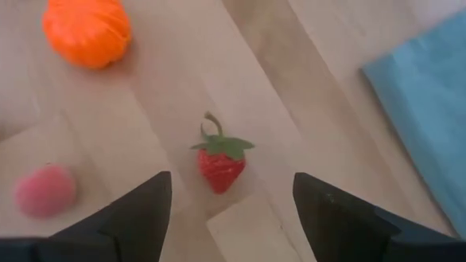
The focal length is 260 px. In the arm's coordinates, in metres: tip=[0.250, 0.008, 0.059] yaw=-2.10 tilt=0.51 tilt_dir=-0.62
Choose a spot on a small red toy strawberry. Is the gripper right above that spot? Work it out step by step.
Small red toy strawberry: pixel (222, 160)
Going straight down, the gripper lands at: (224, 184)
Error right in the image ≈ -0.003 m
Error up in the image ≈ 0.015 m
Image right, in the arm's axes = (cos(yaw), sin(yaw)) = (cos(-2.10), sin(-2.10)) = (-0.505, -0.863)
Image up, in the arm's axes = (-sin(yaw), cos(yaw)) = (0.863, -0.505)
Move = error right × image right + error up × image up = -0.003 × (-0.505, -0.863) + 0.015 × (0.863, -0.505) = (0.014, -0.005) m
Goal = tip + move = (0.250, 0.008) + (0.014, -0.005) = (0.264, 0.003) m
Distance to move = √(0.014² + (-0.005)²) = 0.015 m
Lined up (within 0.02 m)? 0.015 < 0.02, so yes
